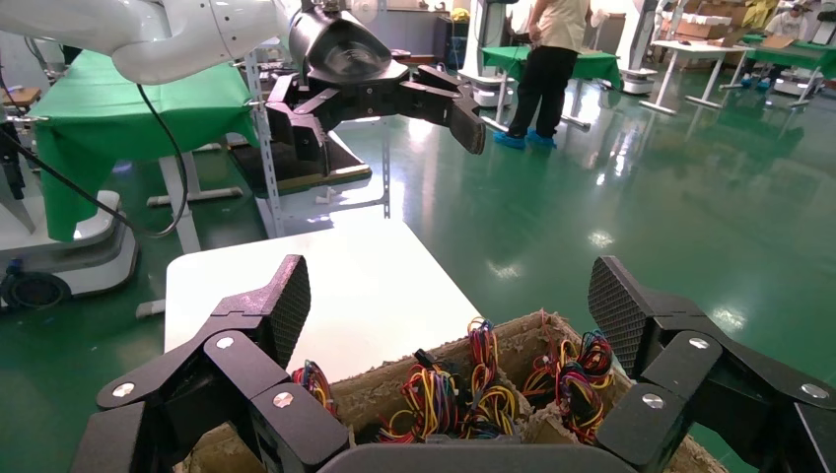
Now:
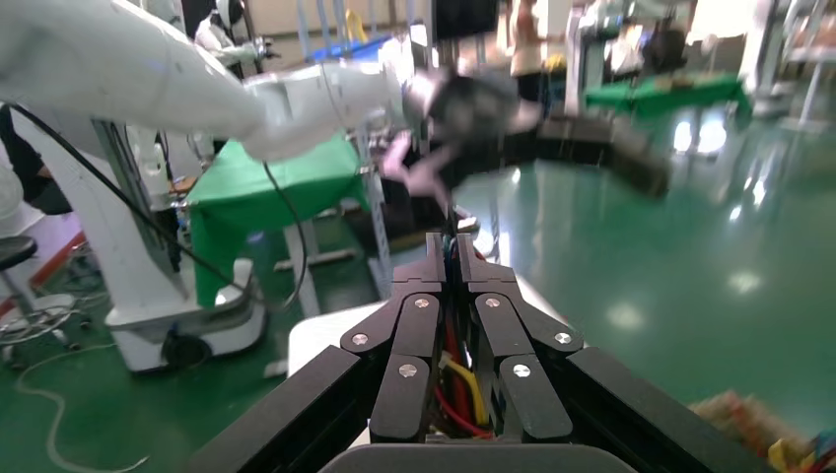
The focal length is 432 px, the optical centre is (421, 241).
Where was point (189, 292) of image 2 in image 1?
[37, 223]
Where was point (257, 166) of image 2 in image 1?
[127, 85]
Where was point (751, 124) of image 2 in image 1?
[621, 99]
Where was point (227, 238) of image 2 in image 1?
[86, 165]
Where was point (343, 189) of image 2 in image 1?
[229, 122]
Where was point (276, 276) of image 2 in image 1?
[149, 211]
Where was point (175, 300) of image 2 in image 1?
[18, 232]
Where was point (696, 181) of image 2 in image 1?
[572, 147]
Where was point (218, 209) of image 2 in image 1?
[74, 130]
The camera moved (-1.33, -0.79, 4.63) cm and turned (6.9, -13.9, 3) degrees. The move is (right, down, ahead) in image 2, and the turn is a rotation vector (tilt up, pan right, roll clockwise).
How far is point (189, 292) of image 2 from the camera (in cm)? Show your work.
Same point in image 1: (37, 223)
Lens distortion: small
Without the rotation = (37, 223) rotated by (-6.9, 13.9, -3) degrees = (194, 289)
Parallax in x = 194 - 189 = 5 px, too small to triangulate
Depth ≈ 189.2 cm
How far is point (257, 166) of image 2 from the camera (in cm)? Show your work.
Same point in image 1: (127, 85)
Lens distortion: small
Without the rotation = (127, 85) rotated by (-6.9, 13.9, -3) degrees = (262, 167)
Parallax in x = 262 - 257 = 5 px, too small to triangulate
Depth ≈ 165.7 cm
